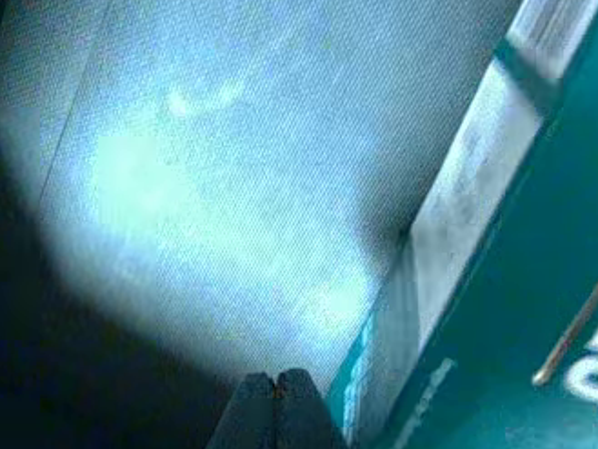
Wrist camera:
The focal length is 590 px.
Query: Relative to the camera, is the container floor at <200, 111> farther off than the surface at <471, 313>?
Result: Yes
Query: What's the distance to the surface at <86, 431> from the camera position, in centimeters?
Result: Maybe 15.4 cm.
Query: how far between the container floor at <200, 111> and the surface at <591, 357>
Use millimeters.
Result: Approximately 79 mm.
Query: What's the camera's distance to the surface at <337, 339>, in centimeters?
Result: 13.2 cm, roughly.
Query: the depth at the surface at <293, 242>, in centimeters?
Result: About 12.4 cm from the camera.
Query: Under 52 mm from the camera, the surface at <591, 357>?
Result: No
